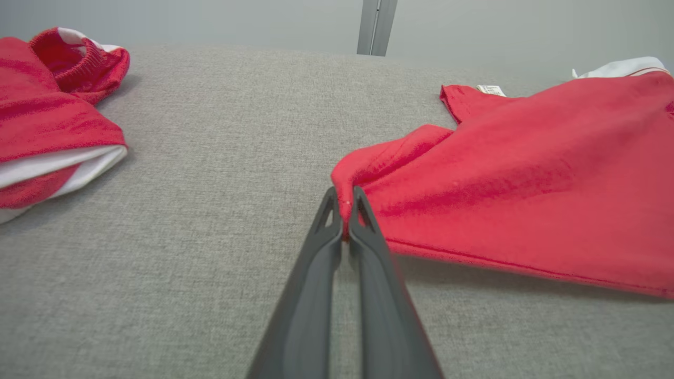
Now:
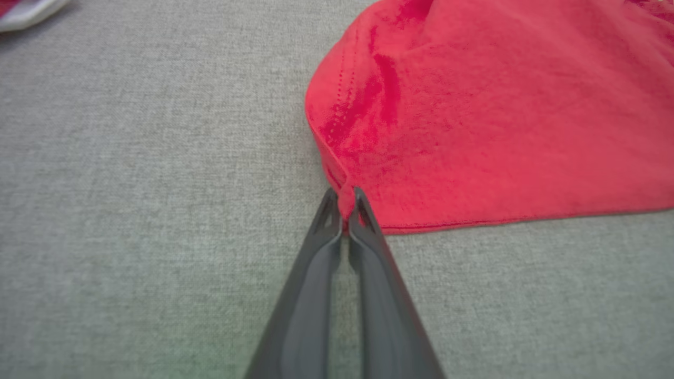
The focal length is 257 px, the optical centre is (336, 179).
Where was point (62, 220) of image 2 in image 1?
out of view
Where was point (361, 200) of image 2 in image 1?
on the gripper
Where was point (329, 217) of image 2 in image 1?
on the gripper
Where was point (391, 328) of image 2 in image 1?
on the gripper
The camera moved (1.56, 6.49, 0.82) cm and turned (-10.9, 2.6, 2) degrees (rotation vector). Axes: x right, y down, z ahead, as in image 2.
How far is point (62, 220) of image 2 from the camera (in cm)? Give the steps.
Match in image 1: out of view, so can't triangulate
Depth ≈ 8.6 cm
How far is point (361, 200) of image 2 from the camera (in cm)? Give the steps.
Match in image 1: it moves with the camera, so can't triangulate
Depth ≈ 9.2 cm
